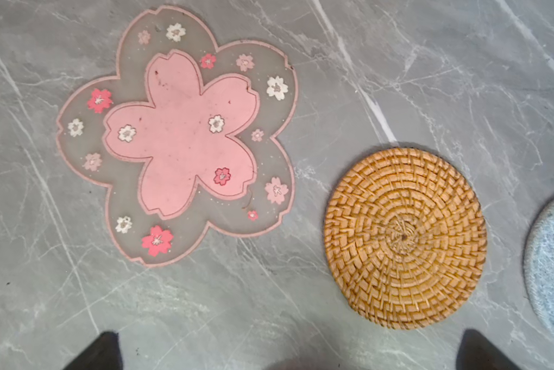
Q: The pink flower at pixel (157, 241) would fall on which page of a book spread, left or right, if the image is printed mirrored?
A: right
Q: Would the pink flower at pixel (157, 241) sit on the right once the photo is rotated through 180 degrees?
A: yes
